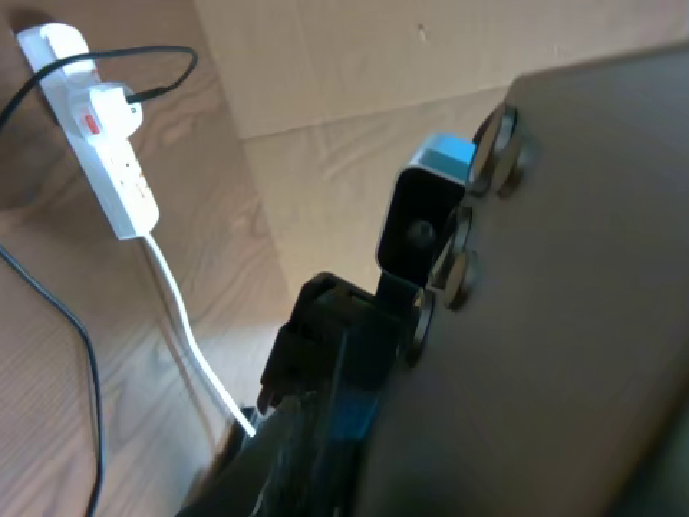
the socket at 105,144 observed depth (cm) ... 46
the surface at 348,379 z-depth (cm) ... 12
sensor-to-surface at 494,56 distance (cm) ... 75
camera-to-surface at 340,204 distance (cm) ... 92
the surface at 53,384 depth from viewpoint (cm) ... 39
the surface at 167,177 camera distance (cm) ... 62
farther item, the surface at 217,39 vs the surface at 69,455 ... surface at 217,39
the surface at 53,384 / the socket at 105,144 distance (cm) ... 23
